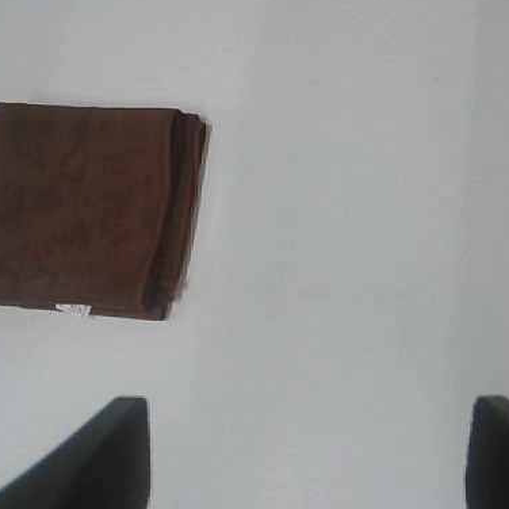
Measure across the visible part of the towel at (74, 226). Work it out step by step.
Actual size ~ 14.7 cm
Edges: (67, 304), (87, 108)
Size in pixels = sqrt((87 - 67)**2 + (304 - 108)**2) = 197 px
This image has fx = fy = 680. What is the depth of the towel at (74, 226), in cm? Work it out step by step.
Distance = focal length * actual size / size in pixels = 680 * 14.7 / 197 = 50.7 cm
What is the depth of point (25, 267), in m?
0.48
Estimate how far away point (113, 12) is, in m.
0.54
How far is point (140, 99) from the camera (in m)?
0.51
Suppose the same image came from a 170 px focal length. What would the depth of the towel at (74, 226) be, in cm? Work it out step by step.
Distance = focal length * actual size / size in pixels = 170 * 14.7 / 197 = 12.7 cm
